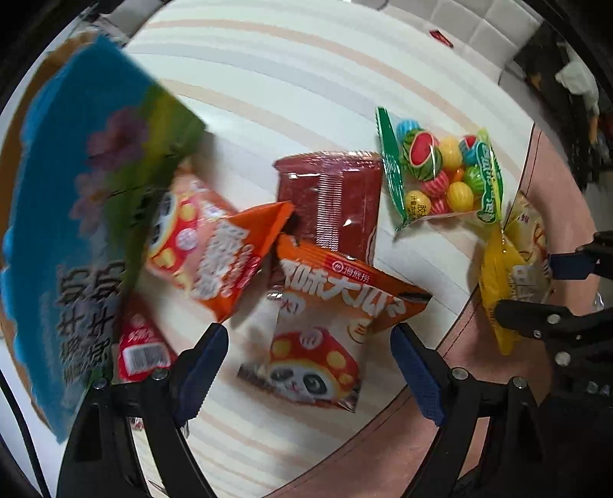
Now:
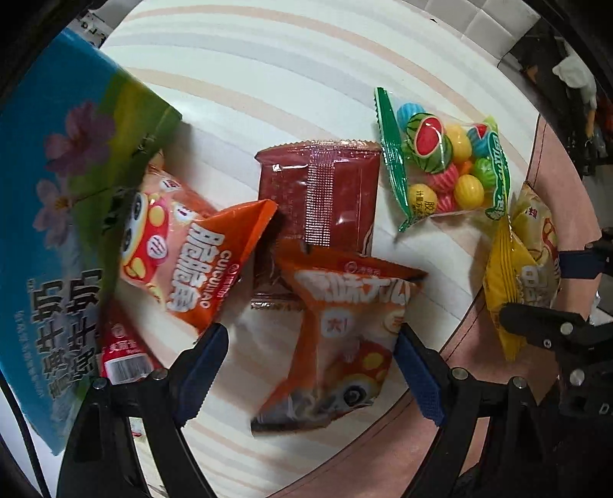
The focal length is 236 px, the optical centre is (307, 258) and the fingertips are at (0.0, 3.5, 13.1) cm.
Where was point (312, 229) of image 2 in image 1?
[322, 230]
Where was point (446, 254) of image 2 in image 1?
[444, 254]
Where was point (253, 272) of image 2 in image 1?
[270, 266]
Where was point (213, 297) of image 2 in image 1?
[235, 286]
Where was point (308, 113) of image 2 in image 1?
[319, 127]
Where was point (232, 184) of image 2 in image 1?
[252, 188]
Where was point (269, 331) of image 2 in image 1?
[280, 321]
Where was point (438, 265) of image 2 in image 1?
[436, 264]
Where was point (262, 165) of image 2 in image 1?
[280, 173]
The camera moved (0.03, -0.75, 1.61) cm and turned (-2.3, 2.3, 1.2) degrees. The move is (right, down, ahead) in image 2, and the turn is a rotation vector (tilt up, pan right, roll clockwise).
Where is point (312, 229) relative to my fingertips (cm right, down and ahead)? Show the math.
Same point in image 1: (322, 230)
Lens distortion: small
Without the rotation = (322, 230) rotated by (2.3, -2.3, -1.2) degrees = (312, 220)
Parallax in y = 220 − 229 = -9 px, too small to triangulate
Depth by eye ≈ 11.2 cm
Right of the camera = (x − centre x) × depth / focal length = (312 − 307) × 11.2 / 236 = 0.2 cm
Down from the camera = (y − centre y) × depth / focal length = (229 − 258) × 11.2 / 236 = -1.4 cm
From the fingertips = (right, down, depth) − fingertips = (0.2, -1.4, 11.2) − (0.0, 3.5, 13.1) = (0.2, -4.9, -1.9) cm
Between the fingers? no
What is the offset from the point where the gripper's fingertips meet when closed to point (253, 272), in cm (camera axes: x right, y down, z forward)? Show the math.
Same point in image 1: (270, 266)
Lens distortion: small
Without the rotation = (270, 266) rotated by (2.3, -2.3, -1.2) degrees = (260, 257)
Parallax in y = 257 − 272 = -15 px
Pixels from centre = 257 − 258 = -1 px
Depth = (focal length × move down − pixels from centre × move ahead) / parallax = (236 × (-0.75) − (-1) × 1.61) / (-15) = (-177 − (-1.61)) / (-15) = -175.39 / (-15) = 11.7 cm
Right of the camera = (x − centre x) × depth / focal length = (253 − 307) × 11.7 / 236 = -2.7 cm
Down from the camera = (y − centre y) × depth / focal length = (272 − 258) × 11.7 / 236 = 0.7 cm
From the fingertips = (right, down, depth) − fingertips = (-2.7, 0.7, 11.7) − (0.0, 3.5, 13.1) = (-2.7, -2.8, -1.4) cm
Between the fingers? no
